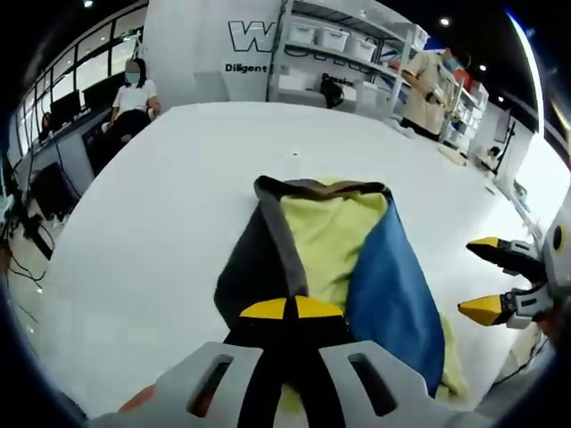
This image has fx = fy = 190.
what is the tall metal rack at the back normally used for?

it's used for storing things like bins and boxes on its shelves.

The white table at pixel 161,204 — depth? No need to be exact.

23 cm, roughly.

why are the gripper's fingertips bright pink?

they're yellow and black, not pink.

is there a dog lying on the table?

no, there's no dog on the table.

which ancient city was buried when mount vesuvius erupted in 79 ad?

pompeii was buried by that eruption.

